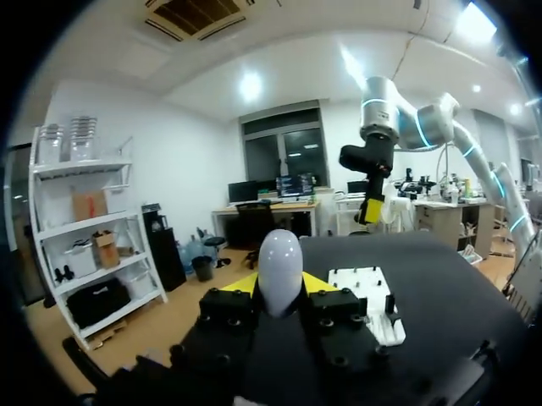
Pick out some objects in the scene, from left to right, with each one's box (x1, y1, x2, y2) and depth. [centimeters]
- black trash bin: [192, 255, 213, 282]; 185.0 cm
- black stool: [204, 237, 231, 268]; 224.6 cm
- wooden desk: [212, 201, 319, 236]; 230.6 cm
- computer monitor: [228, 181, 257, 203]; 293.4 cm
- black office chair: [236, 202, 276, 269]; 211.5 cm
- computer monitor: [257, 178, 277, 192]; 342.4 cm
- computer monitor: [276, 173, 313, 197]; 265.2 cm
- white metal plate: [328, 266, 406, 346]; 39.3 cm
- computer monitor: [347, 180, 368, 194]; 251.9 cm

